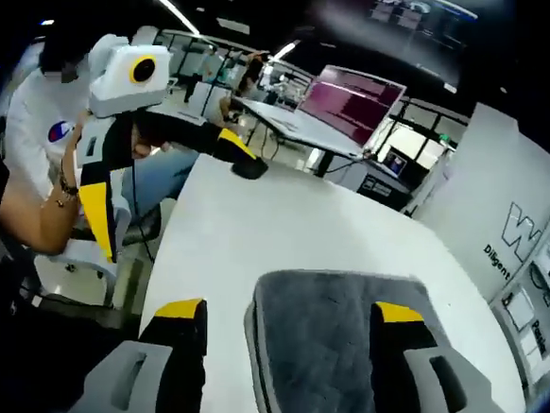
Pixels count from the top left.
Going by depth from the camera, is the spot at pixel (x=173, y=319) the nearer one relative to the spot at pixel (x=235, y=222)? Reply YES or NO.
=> YES.
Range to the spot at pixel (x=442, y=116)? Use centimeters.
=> Somewhere near 253.8 cm.
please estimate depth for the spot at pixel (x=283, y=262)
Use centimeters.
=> 24.7 cm from the camera.
